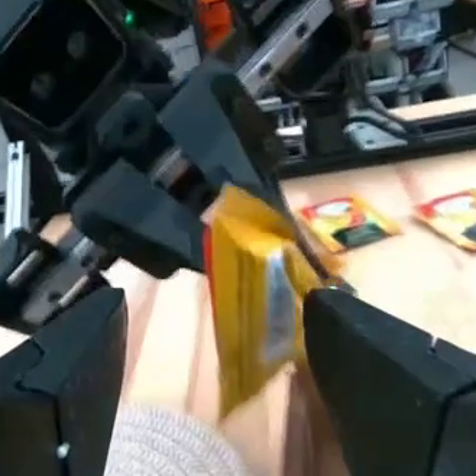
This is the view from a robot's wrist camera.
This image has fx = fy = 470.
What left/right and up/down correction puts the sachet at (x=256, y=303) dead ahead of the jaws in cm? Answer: 1.0 centimeters to the right / 0.1 centimeters down
